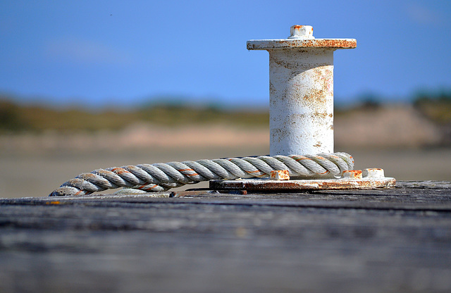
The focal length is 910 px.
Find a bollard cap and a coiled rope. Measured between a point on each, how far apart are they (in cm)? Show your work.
Bollard cap: pixel (301, 41), depth ≈ 157.8 cm
Coiled rope: pixel (204, 172), depth ≈ 163.2 cm
Difference across the image ≈ 28.4 cm
Depth difference = 163.2 - 157.8 = 5.4 cm
Total distance = sqrt(difference across the image^2 + depth difference^2) = sqrt(28.4^2 + 5.4^2) = 28.9 cm
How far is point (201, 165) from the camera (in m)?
1.640
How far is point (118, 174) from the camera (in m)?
1.639
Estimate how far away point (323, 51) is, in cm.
161.0
